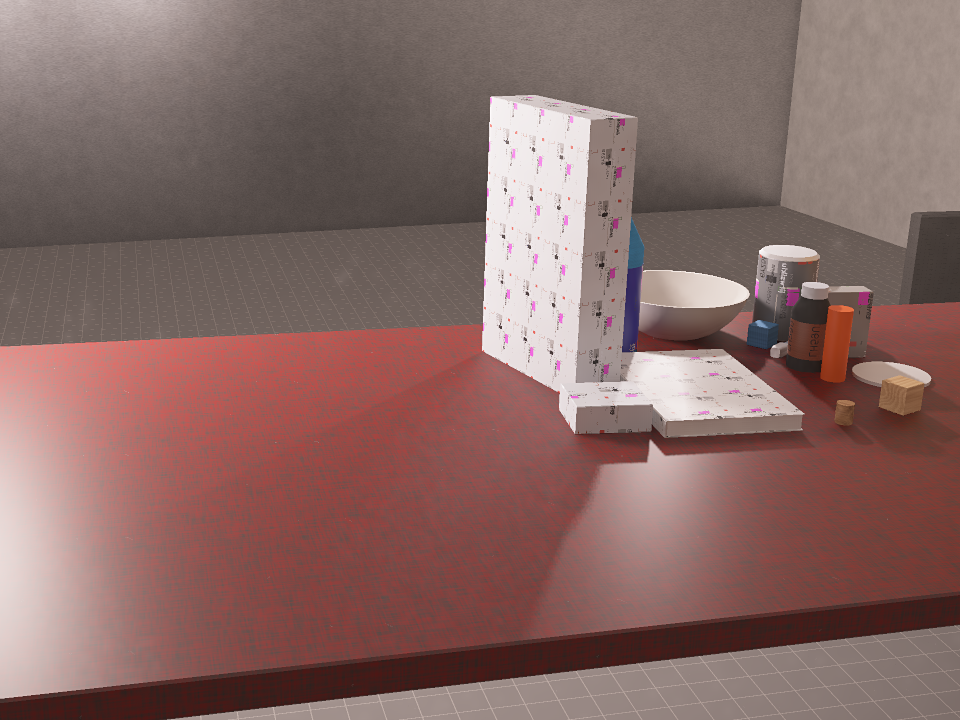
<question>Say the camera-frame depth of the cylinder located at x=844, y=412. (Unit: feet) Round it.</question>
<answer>4</answer>
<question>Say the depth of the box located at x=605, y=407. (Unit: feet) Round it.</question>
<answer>4</answer>
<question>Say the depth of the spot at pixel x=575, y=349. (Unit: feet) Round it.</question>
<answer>4</answer>
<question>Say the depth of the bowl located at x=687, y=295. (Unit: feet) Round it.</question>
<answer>6</answer>
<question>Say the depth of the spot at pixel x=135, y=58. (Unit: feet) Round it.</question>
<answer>15</answer>
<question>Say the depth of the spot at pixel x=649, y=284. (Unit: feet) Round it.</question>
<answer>6</answer>
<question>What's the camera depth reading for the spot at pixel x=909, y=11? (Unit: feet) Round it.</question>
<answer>16</answer>
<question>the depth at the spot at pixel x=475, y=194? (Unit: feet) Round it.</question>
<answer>17</answer>
